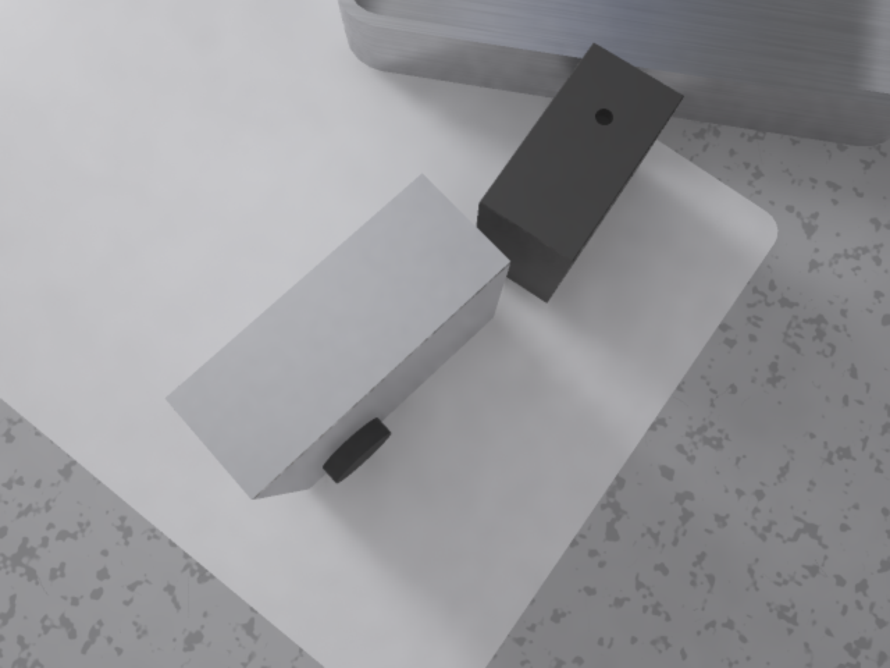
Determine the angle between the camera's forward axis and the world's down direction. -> 11°.
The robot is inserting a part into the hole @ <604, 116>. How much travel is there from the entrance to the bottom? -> 0.2 in.
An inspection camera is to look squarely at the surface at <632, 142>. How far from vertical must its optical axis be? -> 0°.
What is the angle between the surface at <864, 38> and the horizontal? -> 0°.
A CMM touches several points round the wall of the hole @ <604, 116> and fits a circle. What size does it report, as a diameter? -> 0.3 in.
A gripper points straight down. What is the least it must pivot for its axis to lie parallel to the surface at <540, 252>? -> 0°.
